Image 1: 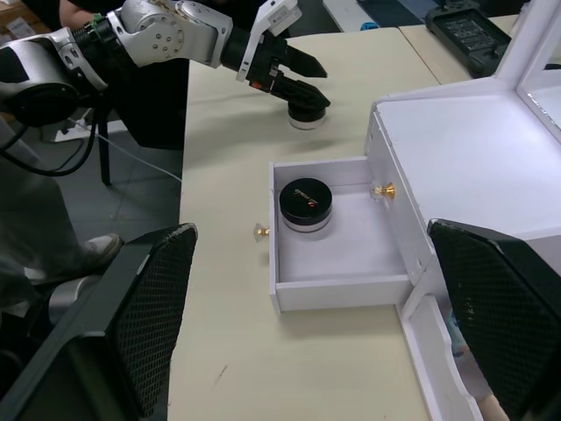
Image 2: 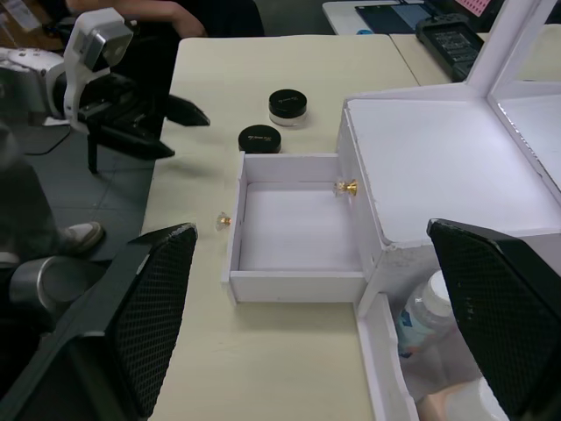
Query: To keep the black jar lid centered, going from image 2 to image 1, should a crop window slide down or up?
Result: down
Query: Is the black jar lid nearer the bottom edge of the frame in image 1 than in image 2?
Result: yes
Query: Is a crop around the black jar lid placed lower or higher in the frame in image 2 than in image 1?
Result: higher
